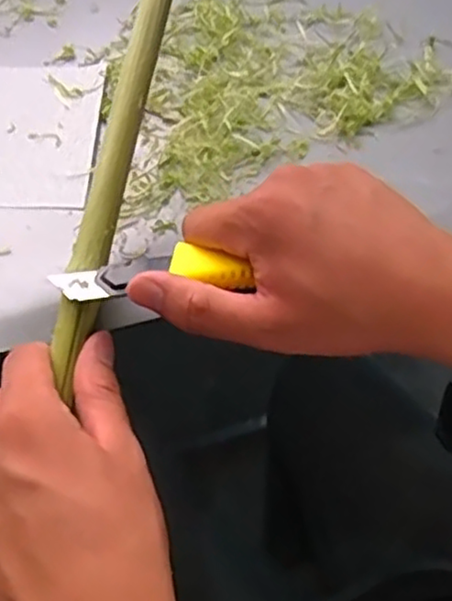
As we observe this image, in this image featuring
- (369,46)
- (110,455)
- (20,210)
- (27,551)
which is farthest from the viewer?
(369,46)

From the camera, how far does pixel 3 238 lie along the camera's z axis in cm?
36.9

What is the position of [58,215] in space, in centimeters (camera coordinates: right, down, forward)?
(-9.2, -4.6, 38.0)

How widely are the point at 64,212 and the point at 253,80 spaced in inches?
6.71

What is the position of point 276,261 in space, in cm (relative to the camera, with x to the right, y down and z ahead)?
(2.1, -1.6, 29.1)

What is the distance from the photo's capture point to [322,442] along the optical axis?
0.672m

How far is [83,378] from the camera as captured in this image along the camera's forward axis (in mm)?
303

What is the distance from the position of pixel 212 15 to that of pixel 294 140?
0.141 metres

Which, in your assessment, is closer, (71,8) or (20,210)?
(20,210)

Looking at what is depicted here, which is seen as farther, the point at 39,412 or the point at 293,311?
the point at 293,311

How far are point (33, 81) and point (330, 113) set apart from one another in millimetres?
197

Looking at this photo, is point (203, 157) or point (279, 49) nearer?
point (203, 157)

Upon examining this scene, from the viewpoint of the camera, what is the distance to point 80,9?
0.518 metres

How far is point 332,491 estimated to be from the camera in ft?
2.027

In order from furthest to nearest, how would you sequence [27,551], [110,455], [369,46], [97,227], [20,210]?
[369,46] → [20,210] → [97,227] → [110,455] → [27,551]

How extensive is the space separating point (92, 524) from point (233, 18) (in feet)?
1.288

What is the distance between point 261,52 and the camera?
0.494 metres

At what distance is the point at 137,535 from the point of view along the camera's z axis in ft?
0.811

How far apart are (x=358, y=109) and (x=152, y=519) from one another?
30.1cm

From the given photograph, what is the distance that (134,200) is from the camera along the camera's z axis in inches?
15.41

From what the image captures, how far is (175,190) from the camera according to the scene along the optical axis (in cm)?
39.7

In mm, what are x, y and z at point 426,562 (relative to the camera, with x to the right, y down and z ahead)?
(151, 198, 502)

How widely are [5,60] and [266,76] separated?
0.179m
